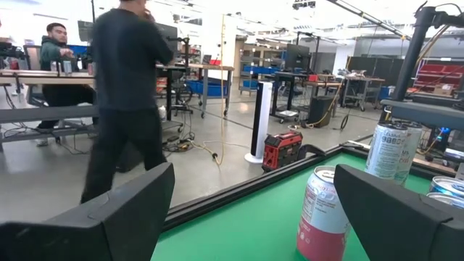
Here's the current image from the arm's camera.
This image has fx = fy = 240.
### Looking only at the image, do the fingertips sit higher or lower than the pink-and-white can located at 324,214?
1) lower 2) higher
2

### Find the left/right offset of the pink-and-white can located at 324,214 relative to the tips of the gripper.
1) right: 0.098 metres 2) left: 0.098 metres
1

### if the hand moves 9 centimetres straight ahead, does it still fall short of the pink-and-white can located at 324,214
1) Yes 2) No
1

